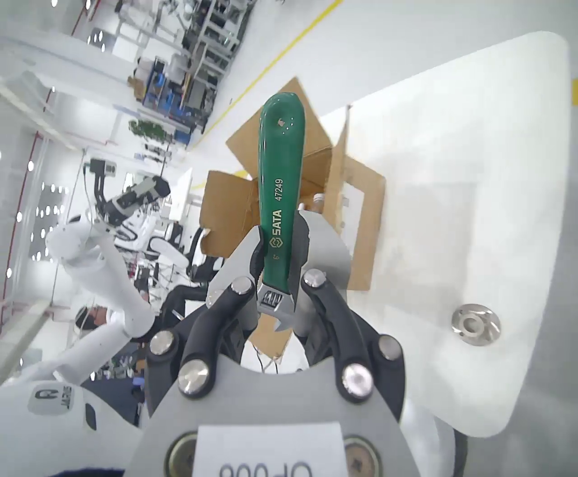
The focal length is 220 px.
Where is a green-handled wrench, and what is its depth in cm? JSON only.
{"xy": [282, 128], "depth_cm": 9.4}
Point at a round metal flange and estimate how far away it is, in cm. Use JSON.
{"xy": [478, 327], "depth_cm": 26.3}
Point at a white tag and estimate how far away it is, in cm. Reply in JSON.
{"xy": [308, 449], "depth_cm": 4.5}
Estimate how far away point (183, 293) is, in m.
2.201
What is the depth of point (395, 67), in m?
1.164
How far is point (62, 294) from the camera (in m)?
5.414
